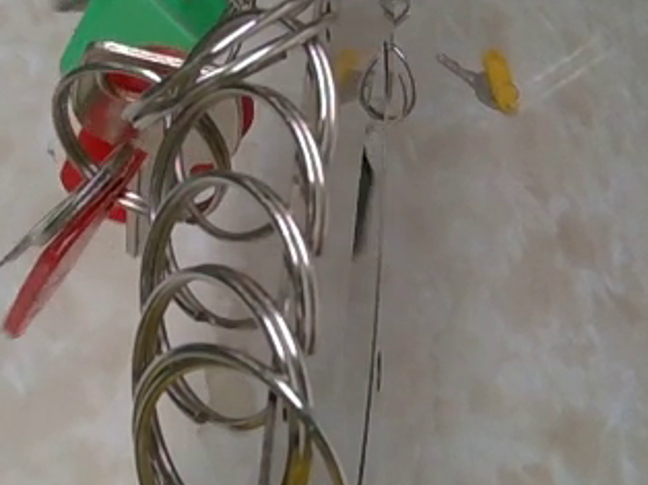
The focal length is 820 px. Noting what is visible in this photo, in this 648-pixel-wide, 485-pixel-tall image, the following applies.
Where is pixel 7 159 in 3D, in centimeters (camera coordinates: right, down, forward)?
(-12.9, -3.4, 32.3)

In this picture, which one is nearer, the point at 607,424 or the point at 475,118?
the point at 607,424

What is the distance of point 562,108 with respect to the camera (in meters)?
0.577

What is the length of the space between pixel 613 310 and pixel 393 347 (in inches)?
7.48

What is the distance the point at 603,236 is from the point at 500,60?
135 millimetres

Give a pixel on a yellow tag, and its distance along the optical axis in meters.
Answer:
(498, 79), 0.538 meters

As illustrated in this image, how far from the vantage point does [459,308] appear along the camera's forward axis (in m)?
0.445

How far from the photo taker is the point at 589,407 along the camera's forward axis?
478 mm

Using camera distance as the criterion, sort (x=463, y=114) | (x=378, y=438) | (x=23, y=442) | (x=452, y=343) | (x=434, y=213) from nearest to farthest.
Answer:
(x=23, y=442) → (x=378, y=438) → (x=452, y=343) → (x=434, y=213) → (x=463, y=114)

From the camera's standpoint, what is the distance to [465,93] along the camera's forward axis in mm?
518

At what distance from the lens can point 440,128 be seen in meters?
0.492

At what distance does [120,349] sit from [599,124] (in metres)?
0.413

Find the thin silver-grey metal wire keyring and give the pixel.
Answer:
[316, 180]

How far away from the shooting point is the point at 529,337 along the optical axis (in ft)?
1.539

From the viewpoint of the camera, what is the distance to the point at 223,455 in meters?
0.333

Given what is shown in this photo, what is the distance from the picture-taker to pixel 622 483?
470mm

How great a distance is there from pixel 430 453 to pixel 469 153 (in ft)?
0.620

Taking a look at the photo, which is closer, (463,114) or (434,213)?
(434,213)

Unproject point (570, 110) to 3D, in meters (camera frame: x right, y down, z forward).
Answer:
(0.173, -0.093, 0.583)
